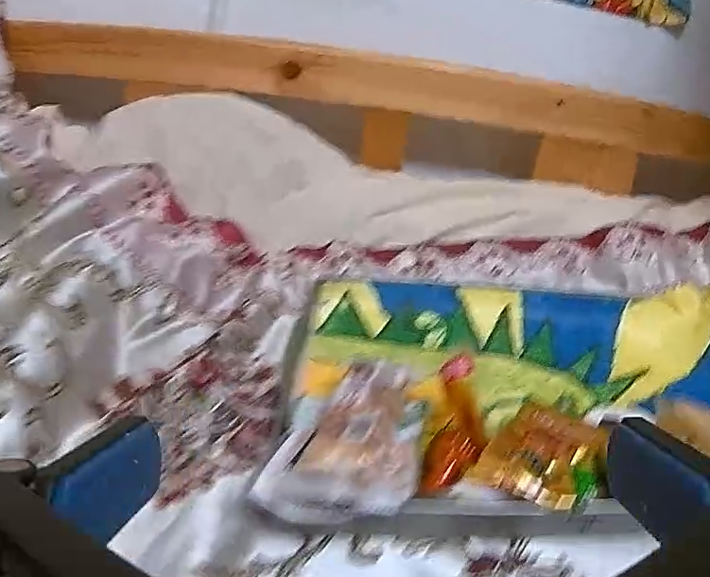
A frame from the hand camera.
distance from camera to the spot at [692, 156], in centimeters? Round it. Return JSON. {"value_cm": 73}
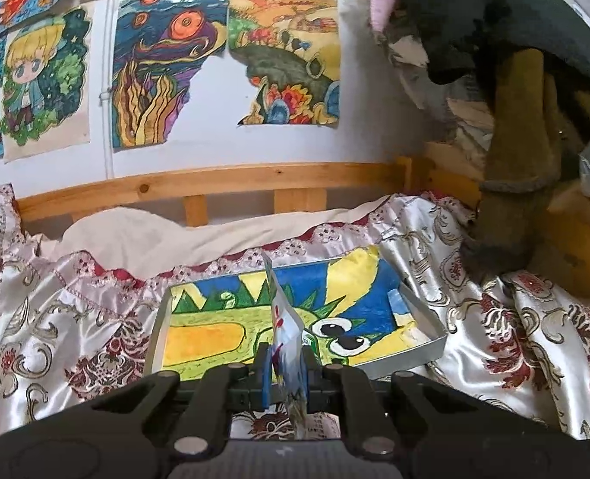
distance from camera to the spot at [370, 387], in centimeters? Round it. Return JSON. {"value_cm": 8}
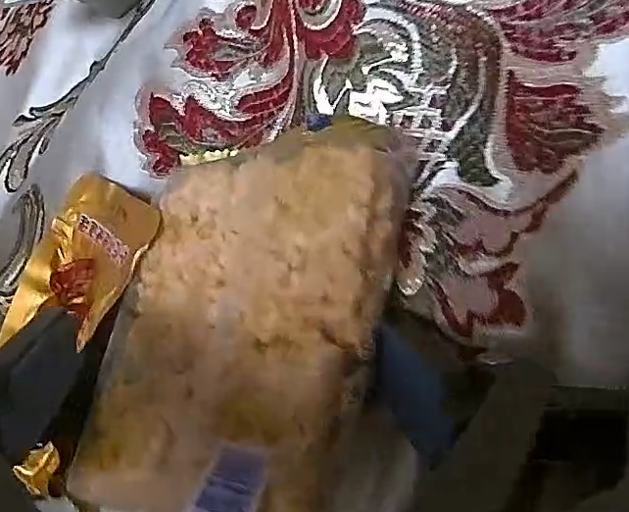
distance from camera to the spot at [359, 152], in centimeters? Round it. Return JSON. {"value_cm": 15}
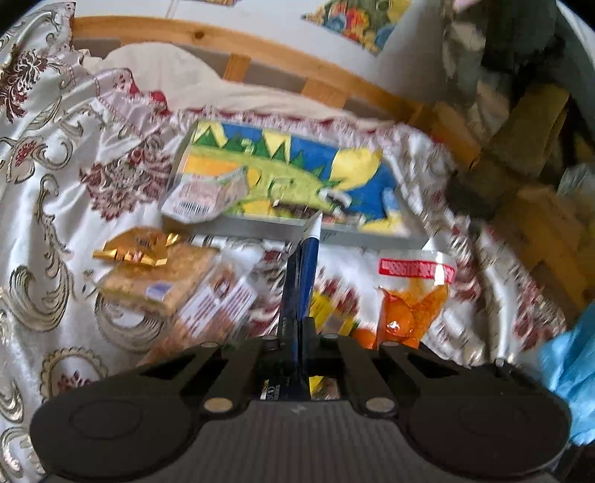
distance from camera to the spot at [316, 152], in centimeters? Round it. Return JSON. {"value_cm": 49}
